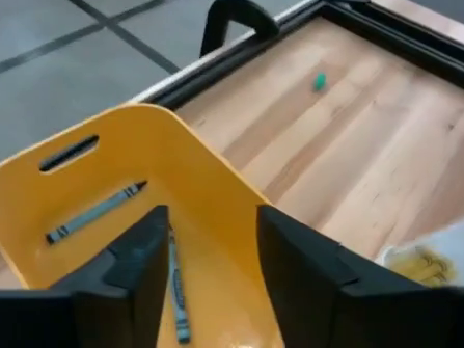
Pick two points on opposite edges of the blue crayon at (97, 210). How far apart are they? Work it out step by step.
True span ~ 9.2 cm
Opposite edges: (47, 241), (147, 182)
Apparent span = sqrt((147 - 47)**2 + (241 - 182)**2) = 116 px
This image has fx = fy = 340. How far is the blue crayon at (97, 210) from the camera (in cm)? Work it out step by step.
Depth = focal length * true span / apparent span = 340 * 9.2 / 116 = 27.0 cm
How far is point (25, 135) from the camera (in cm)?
137.6
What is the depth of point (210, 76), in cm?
38.1
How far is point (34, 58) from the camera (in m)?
1.678
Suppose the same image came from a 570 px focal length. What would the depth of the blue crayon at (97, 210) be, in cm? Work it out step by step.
Depth = focal length * true span / apparent span = 570 * 9.2 / 116 = 45.2 cm
